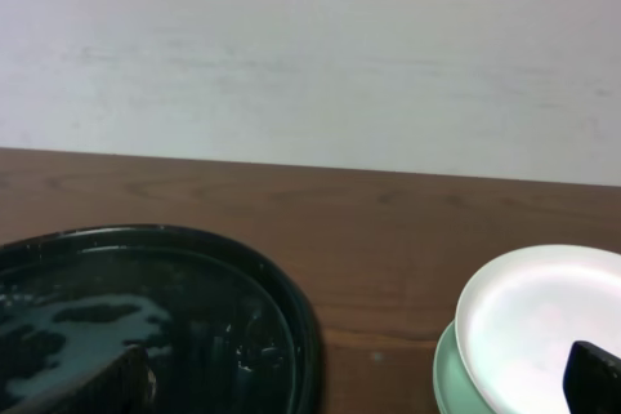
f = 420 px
**Question:** What advance is still needed to bring the fingertips level with the plate at pixel [553, 294] in cm?
**Answer:** Estimated 20.1 centimetres.

**Question:** Give the horizontal offset in the image from the fingertips to the plate at pixel [553, 294]. Give it in cm.
**Answer:** Estimate: 15.6 centimetres to the right.

